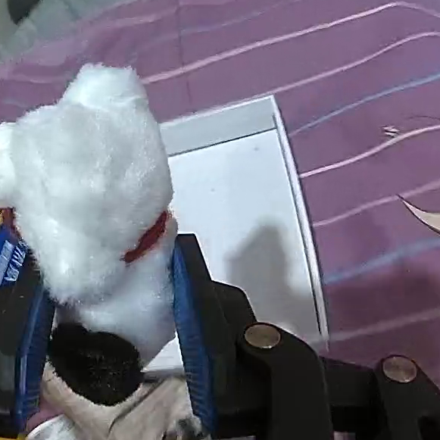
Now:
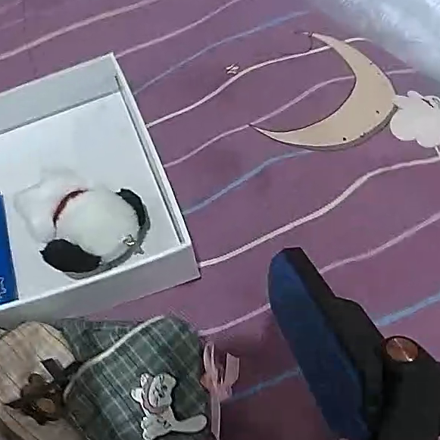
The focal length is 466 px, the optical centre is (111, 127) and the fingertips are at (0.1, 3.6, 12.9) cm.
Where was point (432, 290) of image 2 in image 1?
out of view
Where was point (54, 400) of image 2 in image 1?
out of view
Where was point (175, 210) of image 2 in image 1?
[315, 276]
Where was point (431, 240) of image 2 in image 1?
out of view
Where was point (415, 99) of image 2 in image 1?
out of view
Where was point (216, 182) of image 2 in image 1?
[358, 255]
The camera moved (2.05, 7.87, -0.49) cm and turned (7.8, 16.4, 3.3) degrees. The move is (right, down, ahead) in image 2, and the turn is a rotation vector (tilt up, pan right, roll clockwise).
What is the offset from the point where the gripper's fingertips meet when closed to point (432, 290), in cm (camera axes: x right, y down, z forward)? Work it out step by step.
Same point in image 1: out of view, so can't triangulate
Estimated depth ≈ 17.4 cm
Right of the camera ≈ 15.4 cm
Down from the camera ≈ 7.8 cm
Offset = (right, down, depth) − fingertips = (15.4, 7.8, 17.4) − (0.1, 3.6, 12.9) = (15.3, 4.2, 4.5) cm
Is that point where the fingertips would close? no
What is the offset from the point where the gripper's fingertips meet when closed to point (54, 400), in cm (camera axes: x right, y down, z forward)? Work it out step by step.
Same point in image 1: out of view, so can't triangulate
Estimated depth ≈ 18.8 cm
Right of the camera ≈ -2.6 cm
Down from the camera ≈ 12.6 cm
Offset = (right, down, depth) − fingertips = (-2.6, 12.6, 18.8) − (0.1, 3.6, 12.9) = (-2.7, 9.0, 5.9) cm
Is that point where the fingertips would close? no
